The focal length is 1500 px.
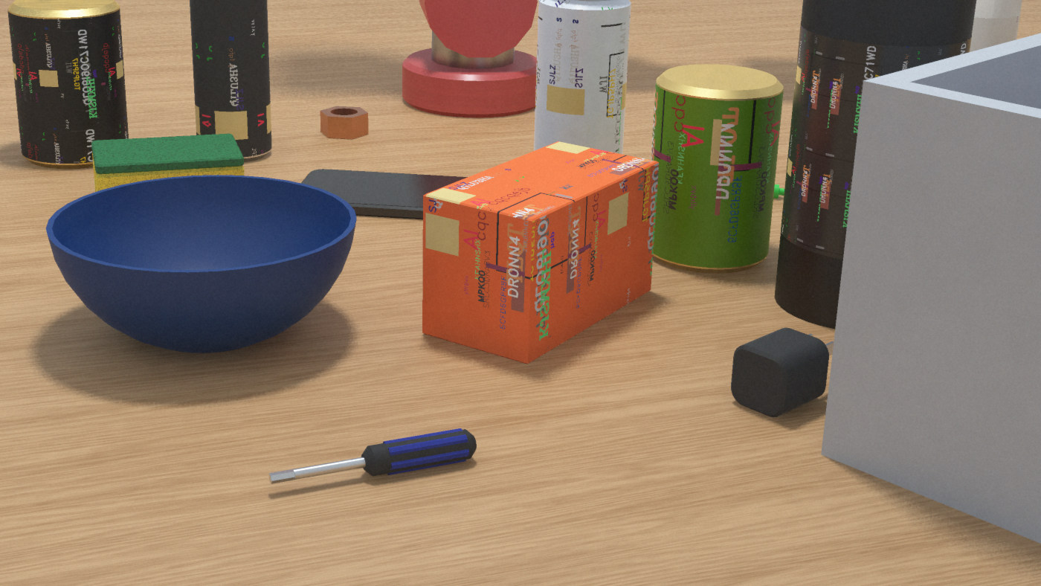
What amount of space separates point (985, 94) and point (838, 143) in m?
0.123

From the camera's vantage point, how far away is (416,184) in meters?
1.004

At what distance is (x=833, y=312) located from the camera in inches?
31.79

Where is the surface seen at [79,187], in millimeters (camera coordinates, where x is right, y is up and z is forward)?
(-295, 71, 1005)

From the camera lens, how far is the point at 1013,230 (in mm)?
580

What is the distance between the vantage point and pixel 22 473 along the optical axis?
0.635 metres

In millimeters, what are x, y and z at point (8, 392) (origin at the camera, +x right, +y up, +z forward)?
(-241, -47, 708)

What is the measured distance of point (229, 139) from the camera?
98.4 cm

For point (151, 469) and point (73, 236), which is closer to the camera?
point (151, 469)

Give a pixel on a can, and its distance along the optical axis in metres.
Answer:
(67, 79), 1.016 metres

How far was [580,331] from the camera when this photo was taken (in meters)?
0.793

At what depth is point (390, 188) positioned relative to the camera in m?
0.994

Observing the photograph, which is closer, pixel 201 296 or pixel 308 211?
pixel 201 296

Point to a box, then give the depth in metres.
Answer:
(537, 248), 0.737 metres

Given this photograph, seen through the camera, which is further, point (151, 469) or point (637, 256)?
point (637, 256)

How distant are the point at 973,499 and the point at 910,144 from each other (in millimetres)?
149

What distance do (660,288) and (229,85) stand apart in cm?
36.5

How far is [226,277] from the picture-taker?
2.297 feet

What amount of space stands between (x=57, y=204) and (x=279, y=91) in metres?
0.332
